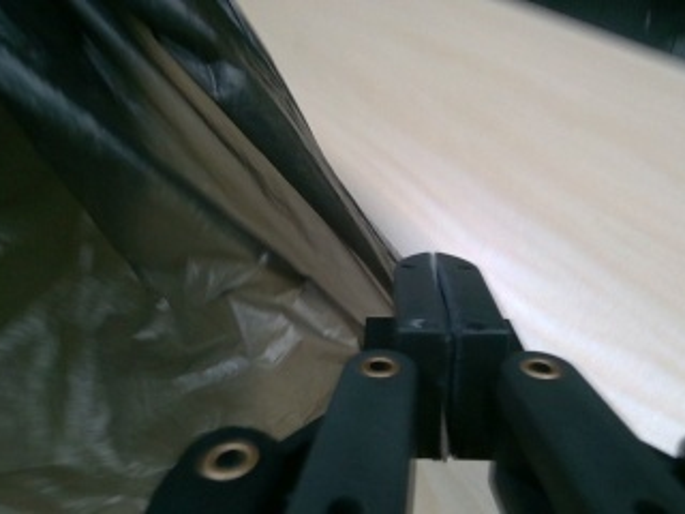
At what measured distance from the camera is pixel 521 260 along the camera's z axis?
9.76 inches

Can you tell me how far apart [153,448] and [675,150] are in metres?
0.342

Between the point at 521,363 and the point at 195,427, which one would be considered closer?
the point at 521,363

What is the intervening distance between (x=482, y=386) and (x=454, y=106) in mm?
307

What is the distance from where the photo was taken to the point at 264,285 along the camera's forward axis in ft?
0.830

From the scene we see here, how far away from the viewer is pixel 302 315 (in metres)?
0.243

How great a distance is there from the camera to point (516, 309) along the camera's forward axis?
0.230 meters

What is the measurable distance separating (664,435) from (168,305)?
0.819ft

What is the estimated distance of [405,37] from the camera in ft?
1.376

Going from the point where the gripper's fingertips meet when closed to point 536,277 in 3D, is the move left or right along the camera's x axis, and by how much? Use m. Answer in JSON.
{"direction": "right", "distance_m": 0.084}

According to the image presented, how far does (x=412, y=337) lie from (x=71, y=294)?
268mm

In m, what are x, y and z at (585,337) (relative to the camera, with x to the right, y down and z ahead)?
(0.117, 0.039, 0.214)

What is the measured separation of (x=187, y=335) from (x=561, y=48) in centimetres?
35.9

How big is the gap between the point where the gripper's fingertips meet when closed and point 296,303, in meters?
0.143

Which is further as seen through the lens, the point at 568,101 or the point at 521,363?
the point at 568,101

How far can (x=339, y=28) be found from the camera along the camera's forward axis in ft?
1.469

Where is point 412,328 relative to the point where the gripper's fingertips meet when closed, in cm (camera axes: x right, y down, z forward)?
(-0.7, 0.5, -3.4)

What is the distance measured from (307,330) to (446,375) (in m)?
0.168

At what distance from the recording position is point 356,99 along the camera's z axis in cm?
36.9

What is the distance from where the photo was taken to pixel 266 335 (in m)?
0.243

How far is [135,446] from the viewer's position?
0.733 feet

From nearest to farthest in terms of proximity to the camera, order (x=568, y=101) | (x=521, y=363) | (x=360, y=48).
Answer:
(x=521, y=363) → (x=568, y=101) → (x=360, y=48)

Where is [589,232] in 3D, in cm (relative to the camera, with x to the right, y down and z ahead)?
(14.0, -1.4, 25.1)

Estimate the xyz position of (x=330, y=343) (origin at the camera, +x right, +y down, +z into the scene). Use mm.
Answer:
(-5, 43, 234)

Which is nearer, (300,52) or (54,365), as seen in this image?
(54,365)

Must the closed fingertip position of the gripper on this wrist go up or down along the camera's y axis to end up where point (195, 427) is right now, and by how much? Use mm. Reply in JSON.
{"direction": "down", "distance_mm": 73}

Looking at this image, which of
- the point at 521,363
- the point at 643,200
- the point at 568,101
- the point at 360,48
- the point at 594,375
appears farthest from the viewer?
the point at 360,48
